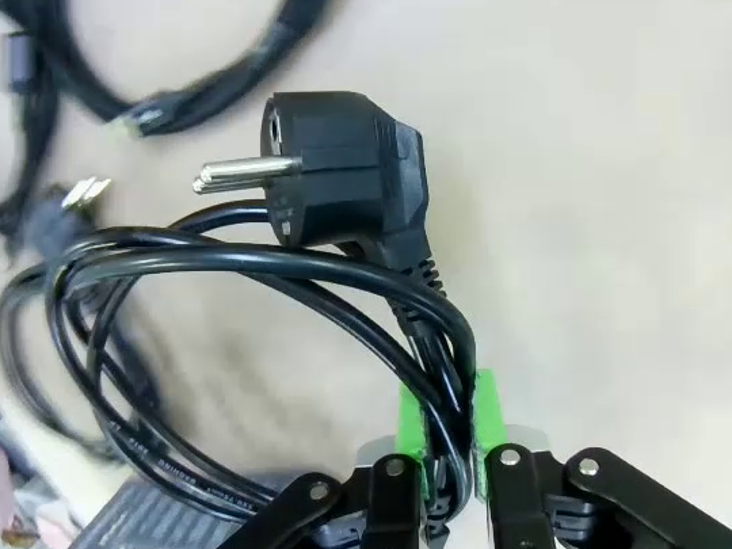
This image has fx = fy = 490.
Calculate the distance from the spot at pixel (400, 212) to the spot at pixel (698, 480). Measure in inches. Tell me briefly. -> The spot at pixel (400, 212) and the spot at pixel (698, 480) are 10.6 inches apart.
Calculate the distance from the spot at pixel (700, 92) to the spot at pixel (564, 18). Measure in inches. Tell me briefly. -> The spot at pixel (700, 92) and the spot at pixel (564, 18) are 2.6 inches apart.
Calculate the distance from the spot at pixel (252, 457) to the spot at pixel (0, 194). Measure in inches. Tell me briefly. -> The spot at pixel (252, 457) and the spot at pixel (0, 194) are 9.3 inches apart.
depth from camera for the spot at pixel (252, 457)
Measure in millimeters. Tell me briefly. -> The camera sees the spot at pixel (252, 457) at a depth of 290 millimeters.
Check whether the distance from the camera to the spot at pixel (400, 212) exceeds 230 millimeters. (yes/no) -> No.
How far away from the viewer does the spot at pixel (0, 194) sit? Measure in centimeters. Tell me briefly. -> The camera sees the spot at pixel (0, 194) at a depth of 25.0 centimeters.
